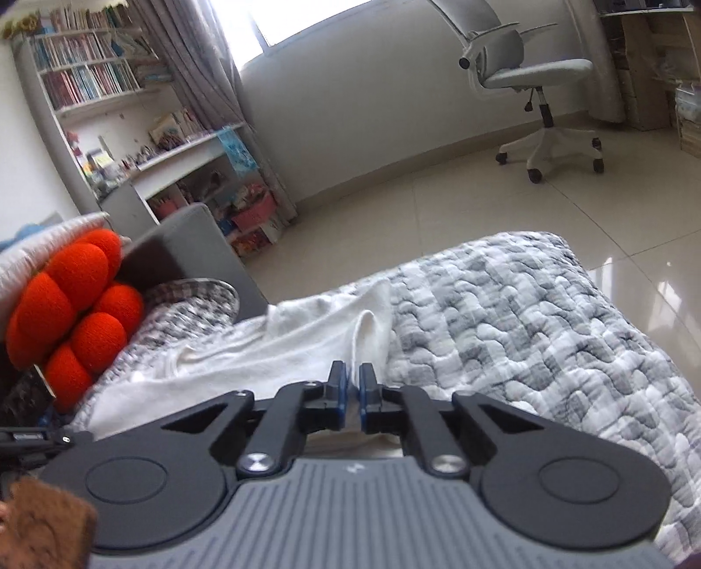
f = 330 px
1. What's the spatial distance between the spot at pixel (134, 203) and the spot at pixel (584, 420) in cm? Number only.
135.4
2. How far into the scene is the spot at pixel (179, 203), counting from the camera in cm? Number only.
151.5
3. farther from camera: the spot at pixel (280, 34) than the spot at pixel (584, 256)?
Yes.
4. Which one is closer up, the spot at pixel (584, 420) or the spot at pixel (477, 76)?
spot at pixel (584, 420)
5. What's the depth of the spot at pixel (368, 427) in this frame in cm? Number only.
9.0
6. If I drew a straight line from the spot at pixel (477, 76) to the spot at pixel (280, 34), how long would it be in cm? Number only.
125.3
